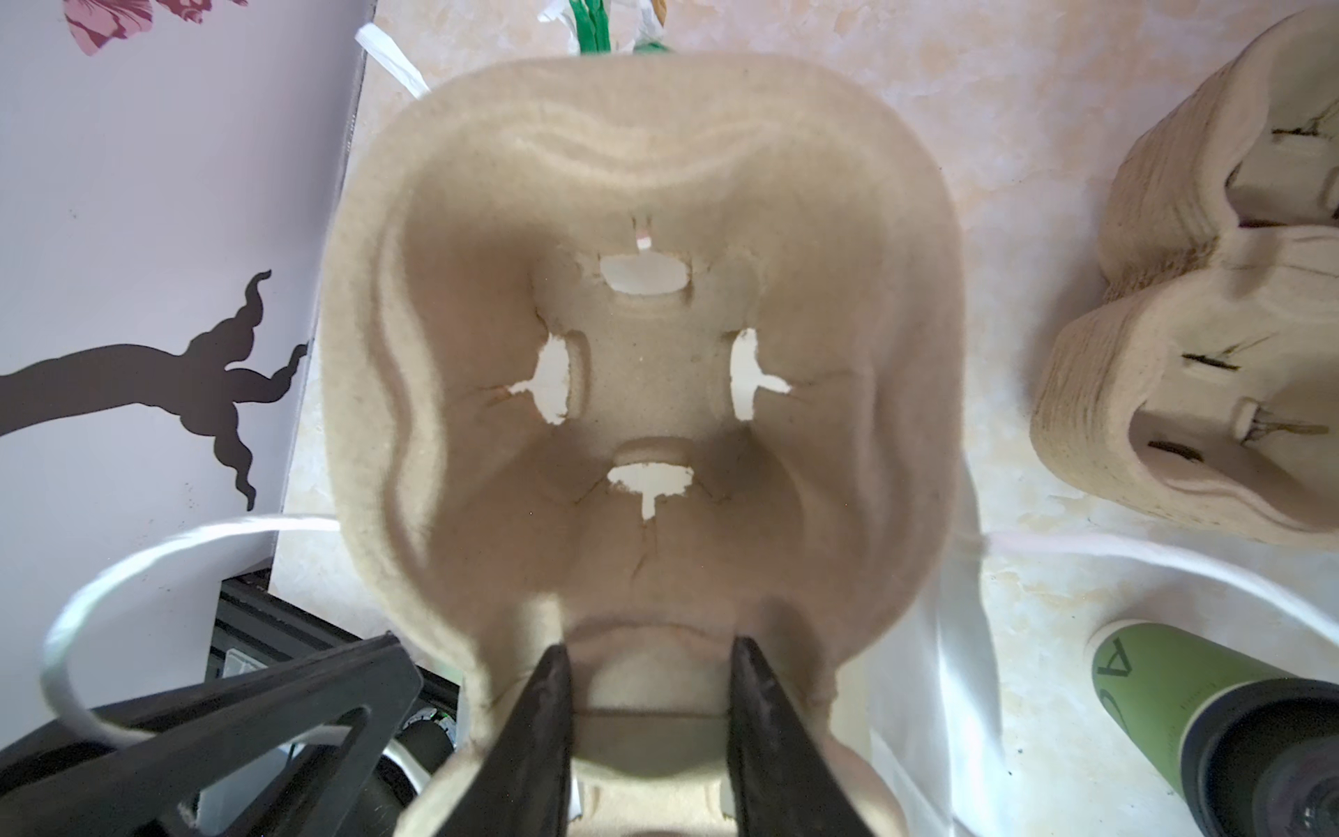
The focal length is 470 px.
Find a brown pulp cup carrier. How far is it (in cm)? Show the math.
Location: (704, 199)
Endpoints: (327, 443), (959, 444)
Size in pixels = √((959 − 327)² + (444 − 443)²) = 632 px
Physical size ≈ 10.6 cm
Distance from the camera = focal length × physical size / size in pixels = 470 × 10.6 / 632 = 7.9 cm
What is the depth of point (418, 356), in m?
0.08
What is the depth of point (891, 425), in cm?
8.1
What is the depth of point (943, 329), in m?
0.07
